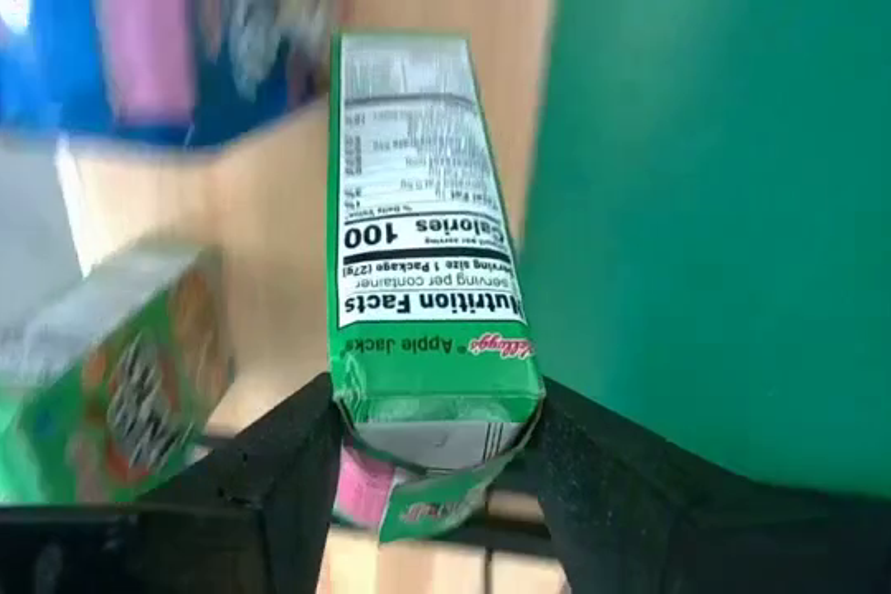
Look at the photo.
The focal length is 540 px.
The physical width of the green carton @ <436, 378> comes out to 0.037m.
